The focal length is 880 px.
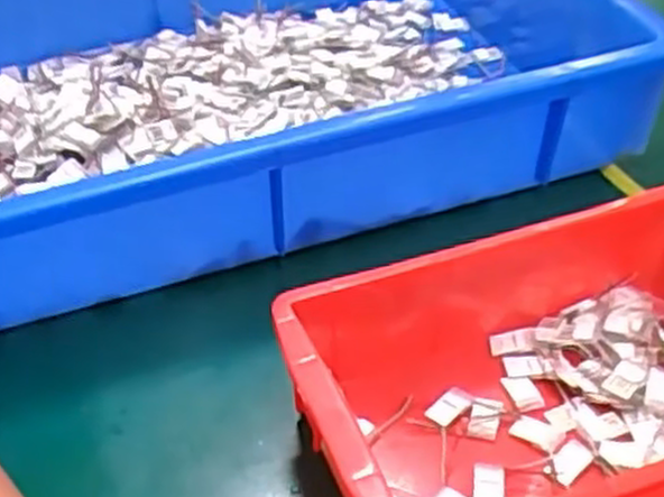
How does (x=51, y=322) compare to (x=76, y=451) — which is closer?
(x=76, y=451)

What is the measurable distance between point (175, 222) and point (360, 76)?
7.10 inches

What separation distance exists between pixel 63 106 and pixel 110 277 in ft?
0.419

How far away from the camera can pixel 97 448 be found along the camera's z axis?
14.30 inches

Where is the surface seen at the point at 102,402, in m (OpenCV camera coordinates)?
(-0.101, 0.068, 0.379)

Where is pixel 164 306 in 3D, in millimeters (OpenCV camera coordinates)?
(-82, 29, 428)

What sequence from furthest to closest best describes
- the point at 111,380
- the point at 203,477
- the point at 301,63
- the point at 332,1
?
the point at 332,1, the point at 301,63, the point at 111,380, the point at 203,477

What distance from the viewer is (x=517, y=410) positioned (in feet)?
1.203

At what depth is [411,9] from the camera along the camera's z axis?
60.9 centimetres

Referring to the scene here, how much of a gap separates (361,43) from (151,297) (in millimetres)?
224

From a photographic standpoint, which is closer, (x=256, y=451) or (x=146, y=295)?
(x=256, y=451)

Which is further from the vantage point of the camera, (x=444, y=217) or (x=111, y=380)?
(x=444, y=217)

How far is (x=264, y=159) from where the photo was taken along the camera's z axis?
0.391 meters

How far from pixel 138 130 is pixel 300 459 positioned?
8.56 inches

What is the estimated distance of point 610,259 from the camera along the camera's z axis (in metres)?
0.396

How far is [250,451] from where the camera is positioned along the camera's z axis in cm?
36.1

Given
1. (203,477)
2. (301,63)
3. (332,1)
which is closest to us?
(203,477)

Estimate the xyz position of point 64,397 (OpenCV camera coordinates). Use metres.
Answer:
(-0.119, 0.066, 0.381)

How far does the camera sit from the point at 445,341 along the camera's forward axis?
0.391 metres

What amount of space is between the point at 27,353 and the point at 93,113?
0.148 metres

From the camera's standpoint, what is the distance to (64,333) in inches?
16.14

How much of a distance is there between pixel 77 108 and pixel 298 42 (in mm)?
139

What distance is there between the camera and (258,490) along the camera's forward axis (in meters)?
0.346
